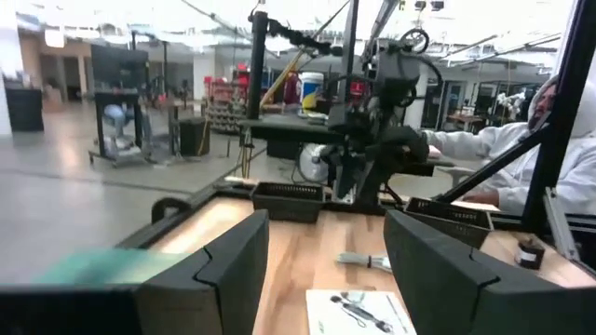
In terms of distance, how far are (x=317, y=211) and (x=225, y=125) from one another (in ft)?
15.454

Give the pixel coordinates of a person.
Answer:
[484, 148]

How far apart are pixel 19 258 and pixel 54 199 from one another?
99.7 centimetres

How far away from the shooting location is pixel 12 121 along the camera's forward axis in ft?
14.005

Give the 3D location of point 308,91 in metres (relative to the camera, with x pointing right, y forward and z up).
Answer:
(0.038, 1.430, 0.373)

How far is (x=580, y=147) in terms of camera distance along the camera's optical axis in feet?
4.199

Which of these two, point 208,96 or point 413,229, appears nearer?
point 413,229

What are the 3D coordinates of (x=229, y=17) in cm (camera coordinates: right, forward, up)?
(-109.4, 461.3, 235.8)

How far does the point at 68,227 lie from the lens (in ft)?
7.246

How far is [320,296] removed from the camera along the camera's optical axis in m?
0.379

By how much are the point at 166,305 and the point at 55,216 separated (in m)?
3.023

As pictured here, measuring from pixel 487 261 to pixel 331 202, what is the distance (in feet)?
2.085

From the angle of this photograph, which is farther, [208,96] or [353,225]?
[208,96]

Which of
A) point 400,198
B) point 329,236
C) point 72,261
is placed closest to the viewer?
point 72,261

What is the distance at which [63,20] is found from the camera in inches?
168.99

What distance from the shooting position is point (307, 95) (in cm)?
142.1

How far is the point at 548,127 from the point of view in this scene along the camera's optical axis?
23.28 inches

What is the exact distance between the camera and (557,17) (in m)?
3.695
